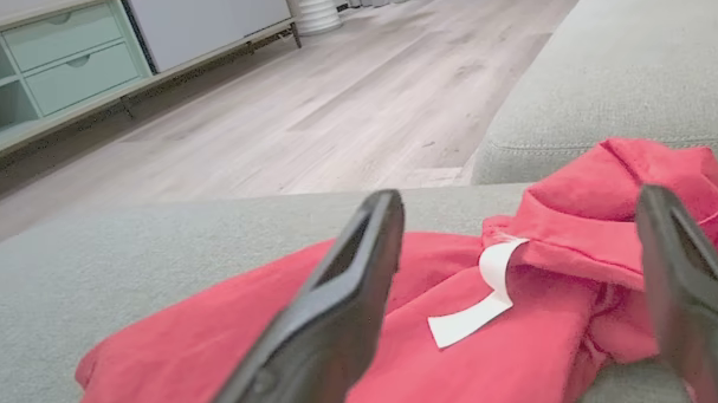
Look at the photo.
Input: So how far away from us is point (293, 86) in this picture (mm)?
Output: Approximately 2444 mm.
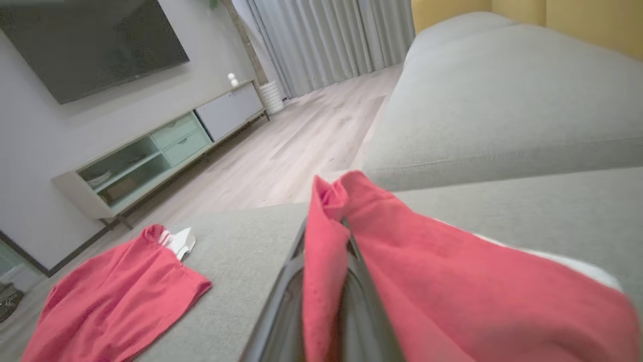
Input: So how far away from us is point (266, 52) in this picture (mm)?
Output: Approximately 3477 mm.
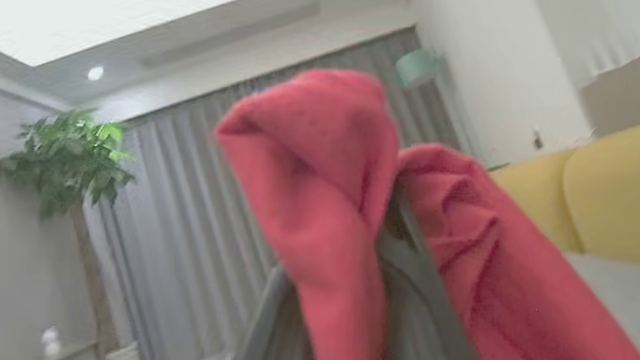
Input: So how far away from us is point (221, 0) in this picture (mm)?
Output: Approximately 2984 mm.
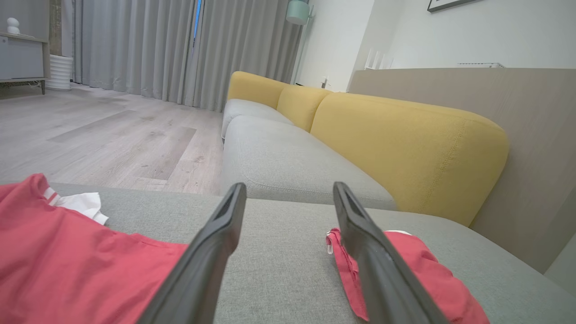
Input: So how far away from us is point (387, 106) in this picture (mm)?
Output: Approximately 992 mm.
